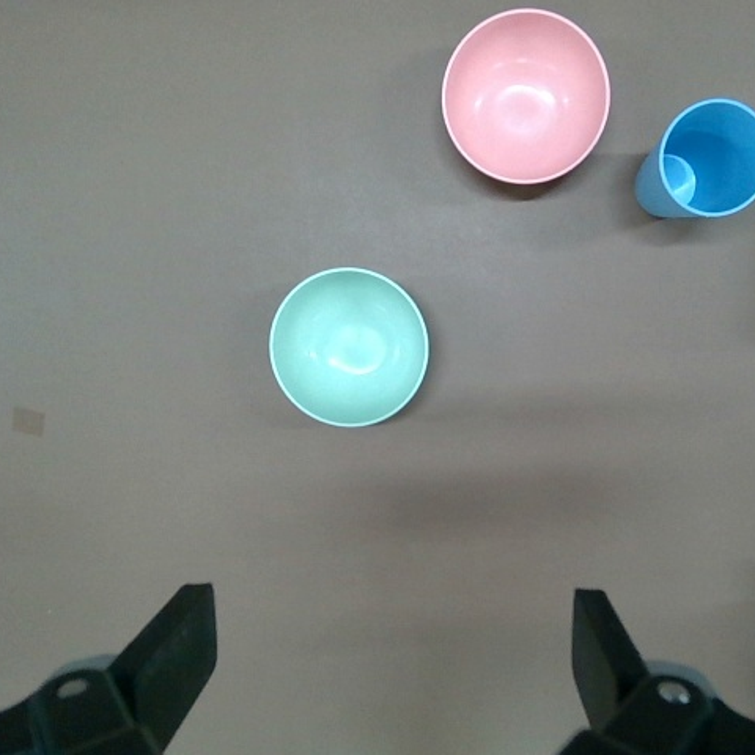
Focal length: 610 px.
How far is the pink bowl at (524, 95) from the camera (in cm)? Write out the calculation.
Physical size ≈ 13.8 cm
Edge pixels: (441, 96), (611, 96)
Size in the image = 611 − 441 = 170 px
Distance = focal length × physical size ÷ size in the image = 610 × 13.8 ÷ 170 = 49.5 cm
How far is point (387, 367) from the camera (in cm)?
55.6
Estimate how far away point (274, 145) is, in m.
0.55
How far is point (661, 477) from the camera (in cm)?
57.9
